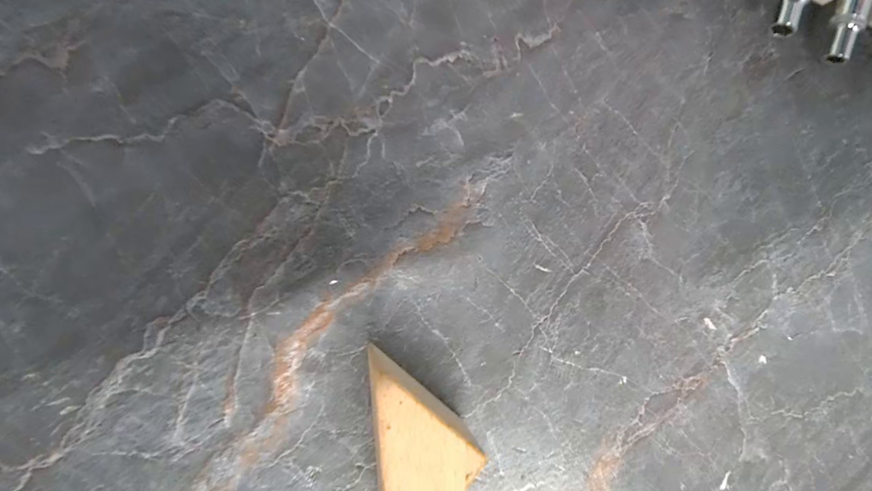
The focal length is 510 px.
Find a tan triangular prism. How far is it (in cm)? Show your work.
Pixel: (429, 456)
Endpoints: (378, 455), (475, 445)
Apparent size = √((475 − 378)² + (455 − 445)²) = 98 px
Actual size ≈ 2.6 cm
Distance from the camera = focal length × actual size ÷ apparent size = 510 × 2.6 ÷ 98 = 13.5 cm
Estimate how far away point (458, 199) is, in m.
0.163
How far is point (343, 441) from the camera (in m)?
0.158
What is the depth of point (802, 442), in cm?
21.2
